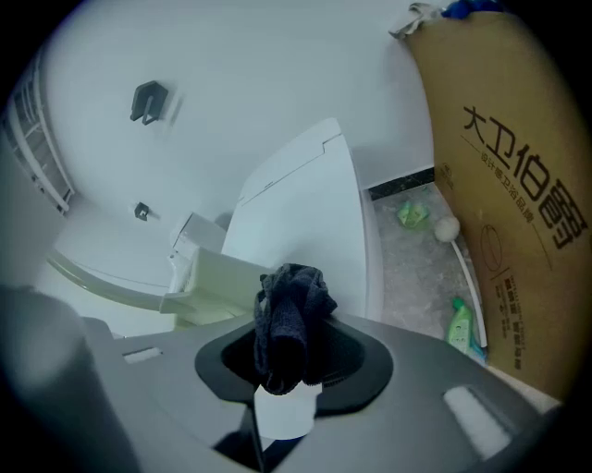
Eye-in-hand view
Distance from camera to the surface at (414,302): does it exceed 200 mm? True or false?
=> True.
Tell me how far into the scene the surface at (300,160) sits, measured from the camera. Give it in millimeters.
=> About 305 mm.
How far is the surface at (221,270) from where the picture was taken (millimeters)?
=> About 126 mm.
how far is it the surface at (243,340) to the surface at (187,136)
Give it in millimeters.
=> About 818 mm.
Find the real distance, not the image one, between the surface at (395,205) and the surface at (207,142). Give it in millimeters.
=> About 938 mm.
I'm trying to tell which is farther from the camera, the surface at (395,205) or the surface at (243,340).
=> The surface at (395,205).
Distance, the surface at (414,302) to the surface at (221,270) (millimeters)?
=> About 603 mm.
